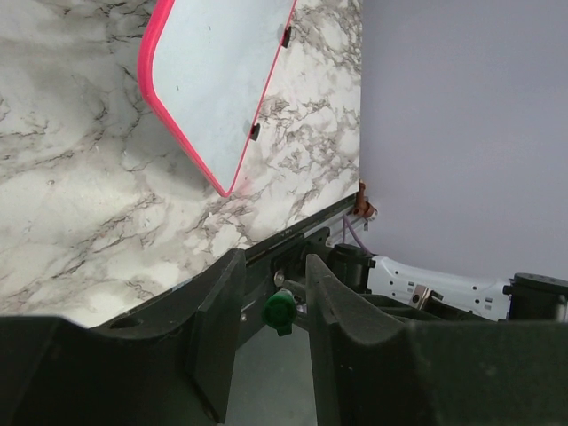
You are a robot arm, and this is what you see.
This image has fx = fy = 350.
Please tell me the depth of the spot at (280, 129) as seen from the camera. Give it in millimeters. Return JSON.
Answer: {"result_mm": 558}
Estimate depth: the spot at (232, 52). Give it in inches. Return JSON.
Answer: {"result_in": 11.9}
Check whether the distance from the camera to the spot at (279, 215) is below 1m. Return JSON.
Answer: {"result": true}
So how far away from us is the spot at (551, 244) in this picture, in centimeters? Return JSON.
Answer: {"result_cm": 68.7}
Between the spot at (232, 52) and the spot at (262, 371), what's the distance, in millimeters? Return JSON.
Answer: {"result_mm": 515}
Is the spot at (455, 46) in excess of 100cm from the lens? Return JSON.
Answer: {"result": false}
